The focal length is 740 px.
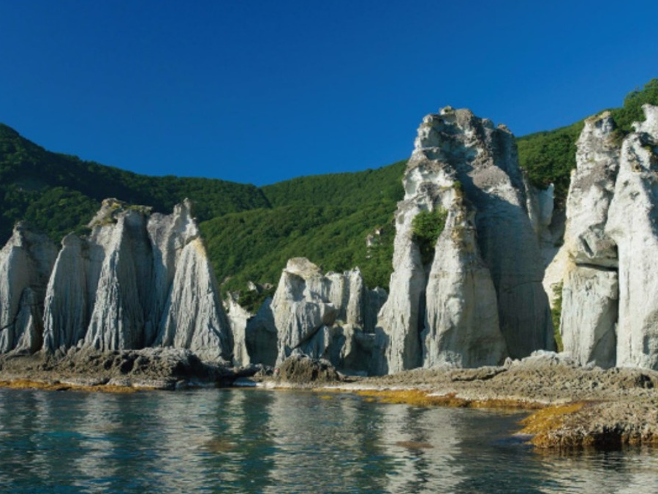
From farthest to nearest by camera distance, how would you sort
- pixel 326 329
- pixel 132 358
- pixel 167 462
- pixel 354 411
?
1. pixel 326 329
2. pixel 132 358
3. pixel 354 411
4. pixel 167 462

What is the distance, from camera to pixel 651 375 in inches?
846

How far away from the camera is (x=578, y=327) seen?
91.7 ft

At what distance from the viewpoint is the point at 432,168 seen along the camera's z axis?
37787 mm

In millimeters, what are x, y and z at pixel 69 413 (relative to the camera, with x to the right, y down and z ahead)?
(-7154, 4595, 20691)

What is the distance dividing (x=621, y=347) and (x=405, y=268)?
37.0 ft

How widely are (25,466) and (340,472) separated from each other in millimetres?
5067

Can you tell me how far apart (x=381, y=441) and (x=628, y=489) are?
5.98m

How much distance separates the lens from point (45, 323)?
37.6 meters

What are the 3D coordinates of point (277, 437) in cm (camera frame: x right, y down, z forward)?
(-110, 408, 1592)

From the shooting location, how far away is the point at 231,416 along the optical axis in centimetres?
2020

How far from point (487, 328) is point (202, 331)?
14.7m

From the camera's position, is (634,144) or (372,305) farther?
(372,305)

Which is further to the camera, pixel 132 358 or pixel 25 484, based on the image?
pixel 132 358

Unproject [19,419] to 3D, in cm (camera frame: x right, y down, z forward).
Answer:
(-783, 437, 1906)

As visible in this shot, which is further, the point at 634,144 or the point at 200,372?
the point at 200,372

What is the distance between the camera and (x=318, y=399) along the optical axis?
85.8 ft

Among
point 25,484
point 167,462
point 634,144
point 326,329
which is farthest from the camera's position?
point 326,329

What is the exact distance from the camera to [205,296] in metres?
38.3

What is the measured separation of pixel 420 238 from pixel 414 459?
2340 centimetres

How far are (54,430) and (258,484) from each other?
8029 millimetres

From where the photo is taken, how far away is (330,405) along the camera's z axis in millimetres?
23642

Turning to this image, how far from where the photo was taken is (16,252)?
40.6m
